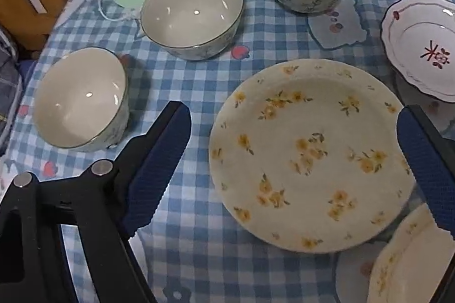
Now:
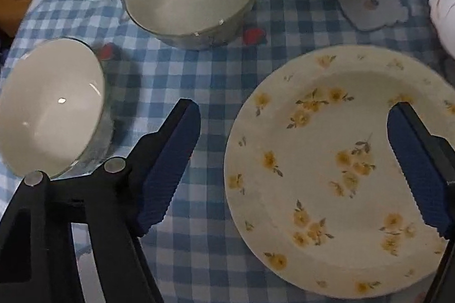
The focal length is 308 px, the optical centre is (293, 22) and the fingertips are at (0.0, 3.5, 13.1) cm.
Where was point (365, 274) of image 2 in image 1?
[311, 232]
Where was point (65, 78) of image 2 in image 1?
[93, 78]
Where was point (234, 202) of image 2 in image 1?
[214, 170]
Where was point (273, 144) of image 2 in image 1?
[247, 129]
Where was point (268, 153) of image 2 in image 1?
[242, 135]
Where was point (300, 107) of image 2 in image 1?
[269, 103]
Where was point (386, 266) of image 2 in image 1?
[329, 229]
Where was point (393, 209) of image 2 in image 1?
[340, 187]
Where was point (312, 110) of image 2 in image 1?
[278, 107]
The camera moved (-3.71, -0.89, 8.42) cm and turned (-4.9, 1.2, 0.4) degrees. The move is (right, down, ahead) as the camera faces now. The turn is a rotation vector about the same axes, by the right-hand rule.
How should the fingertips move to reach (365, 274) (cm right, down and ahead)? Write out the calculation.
Match in image 1: (311, 232)
Lens distortion: too large to triangulate
Depth by eye ≈ 15.3 cm
Right of the camera ≈ 4.9 cm
Down from the camera ≈ 17.2 cm
From the fingertips = (right, down, depth) - fingertips = (4.9, 17.2, 15.3) - (0.0, 3.5, 13.1) = (4.9, 13.7, 2.2) cm
Between the fingers? no
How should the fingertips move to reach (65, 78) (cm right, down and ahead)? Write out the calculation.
Match in image 1: (93, 78)
Lens distortion: noticeable, but triangulation still works here
With the camera's turn undone = (93, 78) rotated by (4.9, -1.2, -0.4) degrees = (86, 53)
Parallax in y = 53 - 78 = -25 px
Pixels from centre = 53 - 22 = 31 px
Depth = (focal length * move down - pixels from centre * move ahead) / parallax = (308 * (-0.89) - 31 * 8.42) / (-25) = (-274.12 - 261.02) / (-25) = -535.14 / (-25) = 21.4 cm
Right of the camera ≈ -20.1 cm
Down from the camera ≈ 4.9 cm
From the fingertips = (right, down, depth) - fingertips = (-20.1, 4.9, 21.4) - (0.0, 3.5, 13.1) = (-20.1, 1.4, 8.3) cm
Between the fingers? no
